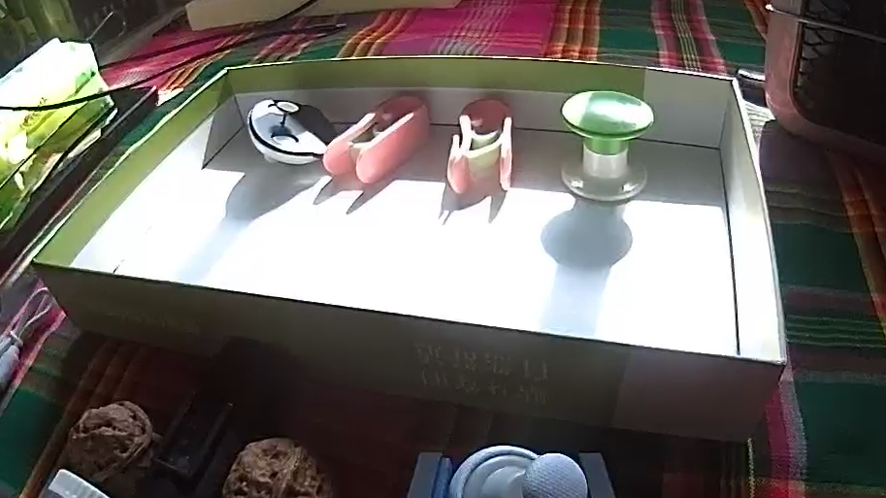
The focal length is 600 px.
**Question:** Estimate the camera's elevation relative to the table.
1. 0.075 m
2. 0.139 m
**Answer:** 2. 0.139 m

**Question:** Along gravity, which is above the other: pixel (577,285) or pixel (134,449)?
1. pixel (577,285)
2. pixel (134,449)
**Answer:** 2. pixel (134,449)

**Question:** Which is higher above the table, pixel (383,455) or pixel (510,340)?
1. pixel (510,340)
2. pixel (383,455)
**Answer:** 1. pixel (510,340)

